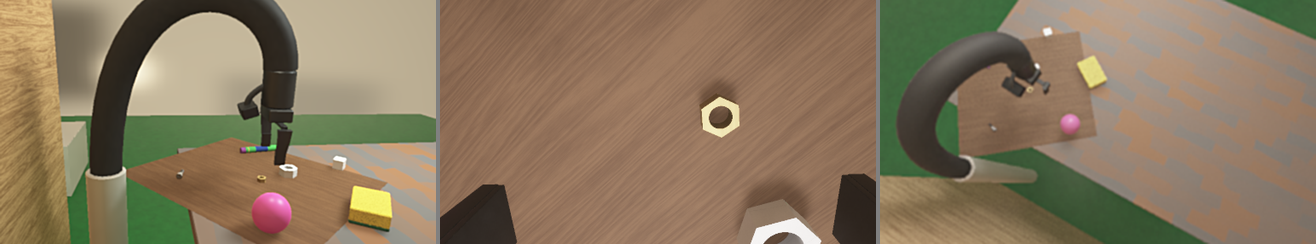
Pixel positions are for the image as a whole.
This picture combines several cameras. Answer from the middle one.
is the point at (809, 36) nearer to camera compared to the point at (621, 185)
yep
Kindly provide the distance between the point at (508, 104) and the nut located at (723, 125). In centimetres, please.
12
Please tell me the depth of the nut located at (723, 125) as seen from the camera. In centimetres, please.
17
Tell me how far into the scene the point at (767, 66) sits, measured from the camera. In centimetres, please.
17
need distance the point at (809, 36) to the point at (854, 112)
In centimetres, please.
5
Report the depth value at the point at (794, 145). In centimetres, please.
18
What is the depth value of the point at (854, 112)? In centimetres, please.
17
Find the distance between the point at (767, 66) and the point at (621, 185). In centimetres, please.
11
